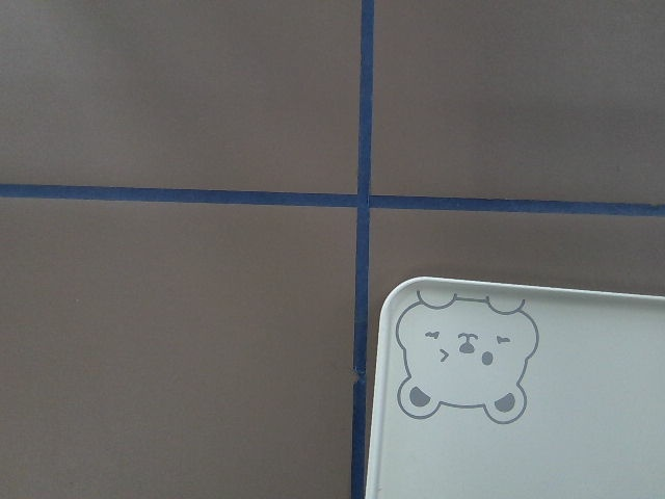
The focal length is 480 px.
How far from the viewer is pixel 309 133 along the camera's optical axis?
37.6cm

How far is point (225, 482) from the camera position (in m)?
0.37

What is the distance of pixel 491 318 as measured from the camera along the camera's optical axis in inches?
14.98

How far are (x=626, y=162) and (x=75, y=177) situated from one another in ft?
1.42

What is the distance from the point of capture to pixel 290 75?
37.6cm

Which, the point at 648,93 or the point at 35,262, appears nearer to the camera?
the point at 35,262

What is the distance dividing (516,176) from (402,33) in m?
0.14

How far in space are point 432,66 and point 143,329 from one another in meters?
0.30

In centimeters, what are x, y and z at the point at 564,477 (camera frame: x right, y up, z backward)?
(18.3, -17.9, -38.1)

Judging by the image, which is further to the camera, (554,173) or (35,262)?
(554,173)

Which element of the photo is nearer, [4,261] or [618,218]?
[4,261]

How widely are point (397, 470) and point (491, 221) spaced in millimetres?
207

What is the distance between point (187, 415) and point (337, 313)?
0.450 feet

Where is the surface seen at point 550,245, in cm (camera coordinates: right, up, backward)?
(17.3, 0.5, -38.6)

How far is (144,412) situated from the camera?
0.36 m

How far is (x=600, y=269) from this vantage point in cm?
38.8

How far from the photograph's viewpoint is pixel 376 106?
14.93 inches

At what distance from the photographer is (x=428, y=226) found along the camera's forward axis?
0.38 metres

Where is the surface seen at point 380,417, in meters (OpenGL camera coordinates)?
(0.037, -0.127, -0.373)

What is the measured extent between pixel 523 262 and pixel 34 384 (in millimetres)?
387

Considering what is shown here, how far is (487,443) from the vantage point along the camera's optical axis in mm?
378
